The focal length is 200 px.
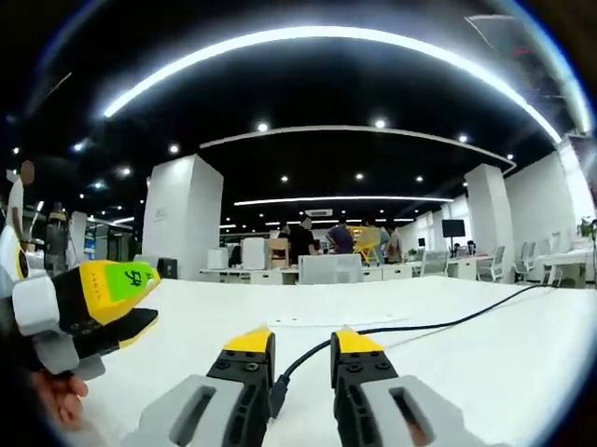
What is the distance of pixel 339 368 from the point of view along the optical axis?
75 millimetres

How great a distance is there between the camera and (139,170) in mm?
2825

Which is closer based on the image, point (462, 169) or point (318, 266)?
point (318, 266)

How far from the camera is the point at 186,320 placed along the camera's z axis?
0.345 meters

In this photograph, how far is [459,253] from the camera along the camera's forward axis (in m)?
3.010

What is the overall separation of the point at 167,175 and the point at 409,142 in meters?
4.209

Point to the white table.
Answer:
[522, 372]

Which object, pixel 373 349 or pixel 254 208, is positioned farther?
pixel 254 208

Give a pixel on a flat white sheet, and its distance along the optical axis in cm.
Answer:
[326,322], 37.2 cm

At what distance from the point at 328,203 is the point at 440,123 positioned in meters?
3.668

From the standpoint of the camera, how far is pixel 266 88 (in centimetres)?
198.8

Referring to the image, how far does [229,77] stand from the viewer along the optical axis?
5.561ft

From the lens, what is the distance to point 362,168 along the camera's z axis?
3.978 metres

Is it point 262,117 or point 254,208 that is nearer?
point 262,117

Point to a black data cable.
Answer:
(419, 327)

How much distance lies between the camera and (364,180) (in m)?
4.458

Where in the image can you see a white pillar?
(183,228)

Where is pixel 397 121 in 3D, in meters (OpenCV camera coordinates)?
(1.536, -1.851, 2.463)

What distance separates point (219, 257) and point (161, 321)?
2312 mm

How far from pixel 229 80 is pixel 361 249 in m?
2.839

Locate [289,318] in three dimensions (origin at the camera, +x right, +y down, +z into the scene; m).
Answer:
(-0.025, 0.179, 0.407)
